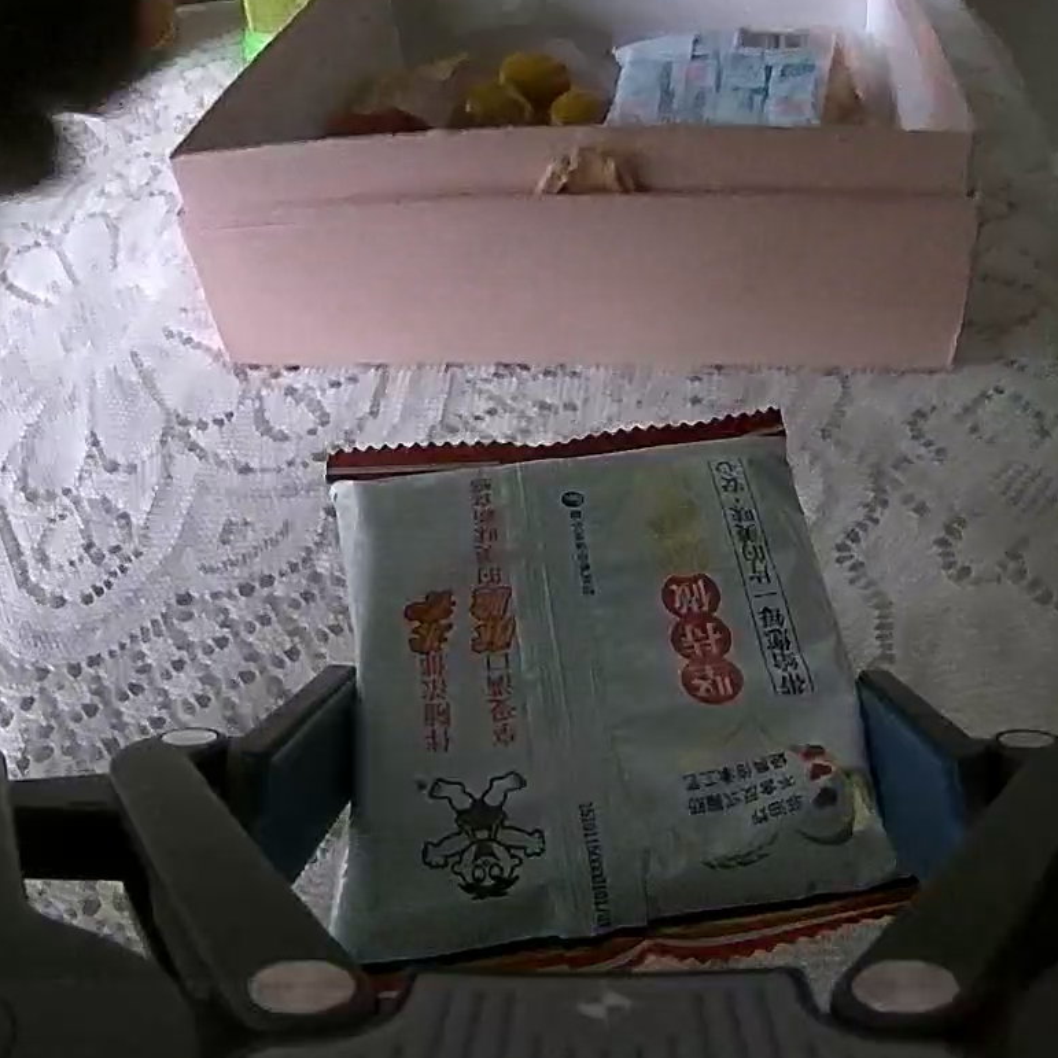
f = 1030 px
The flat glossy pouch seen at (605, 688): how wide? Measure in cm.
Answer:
6.4 cm, roughly.
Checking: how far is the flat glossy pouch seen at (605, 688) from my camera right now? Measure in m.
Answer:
0.126 m.
